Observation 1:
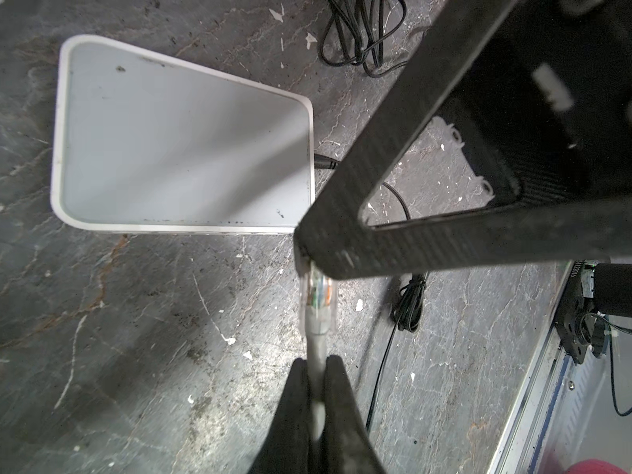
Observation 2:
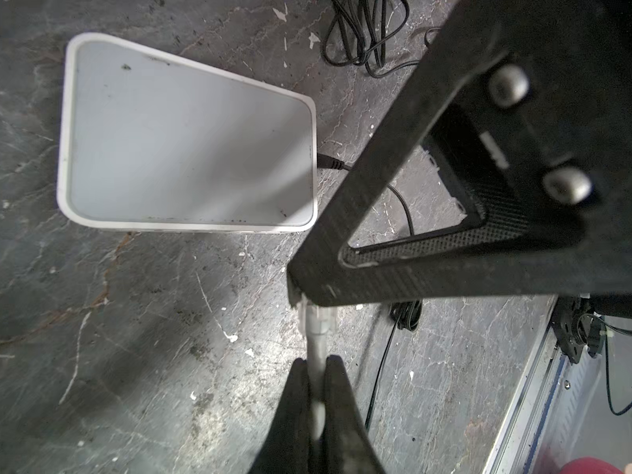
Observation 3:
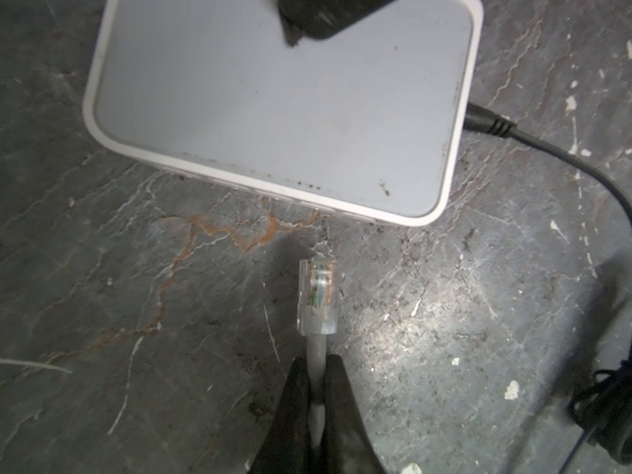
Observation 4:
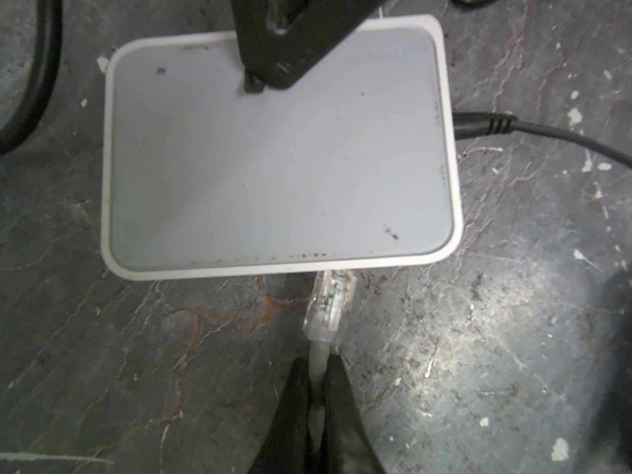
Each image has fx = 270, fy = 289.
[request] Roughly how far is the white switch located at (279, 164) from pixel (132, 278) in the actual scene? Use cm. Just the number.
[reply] 5.5
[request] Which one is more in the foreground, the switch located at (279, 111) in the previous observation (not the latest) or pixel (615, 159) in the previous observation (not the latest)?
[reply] switch located at (279, 111) in the previous observation (not the latest)
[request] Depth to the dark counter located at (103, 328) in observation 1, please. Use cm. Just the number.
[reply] 11.4
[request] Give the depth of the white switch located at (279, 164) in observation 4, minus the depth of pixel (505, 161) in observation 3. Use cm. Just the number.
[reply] -2.4
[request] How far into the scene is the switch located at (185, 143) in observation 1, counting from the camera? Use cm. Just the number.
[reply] 11.1
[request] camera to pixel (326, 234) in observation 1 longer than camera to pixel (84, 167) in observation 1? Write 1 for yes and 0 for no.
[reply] 0
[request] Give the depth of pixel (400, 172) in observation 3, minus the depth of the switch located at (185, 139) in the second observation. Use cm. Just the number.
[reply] -3.0
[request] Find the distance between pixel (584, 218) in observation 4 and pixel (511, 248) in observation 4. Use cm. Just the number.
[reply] 2.8
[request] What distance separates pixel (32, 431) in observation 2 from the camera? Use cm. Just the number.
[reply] 10.3
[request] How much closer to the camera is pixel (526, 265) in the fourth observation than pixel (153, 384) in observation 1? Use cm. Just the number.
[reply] 2.4
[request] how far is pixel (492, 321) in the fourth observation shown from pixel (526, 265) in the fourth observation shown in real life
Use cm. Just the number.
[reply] 2.3
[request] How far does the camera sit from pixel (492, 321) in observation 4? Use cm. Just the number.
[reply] 9.8
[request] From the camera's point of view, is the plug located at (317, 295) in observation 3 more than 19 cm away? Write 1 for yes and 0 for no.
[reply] 0
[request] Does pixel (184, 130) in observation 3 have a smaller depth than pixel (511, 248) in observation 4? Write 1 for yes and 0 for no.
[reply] 1
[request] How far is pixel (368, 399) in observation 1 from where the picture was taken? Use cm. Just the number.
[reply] 18.0
